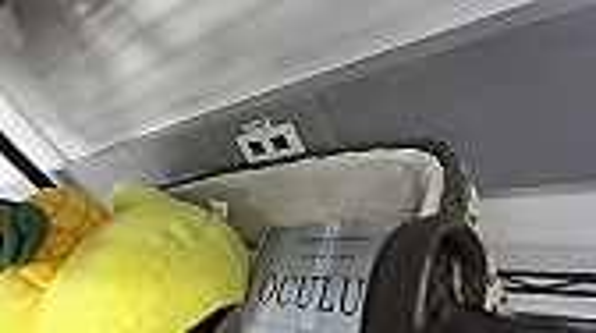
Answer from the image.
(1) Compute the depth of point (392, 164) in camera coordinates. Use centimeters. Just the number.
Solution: 23.2
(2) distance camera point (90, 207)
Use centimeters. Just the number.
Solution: 30.8
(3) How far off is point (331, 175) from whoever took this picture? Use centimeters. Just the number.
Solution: 27.0
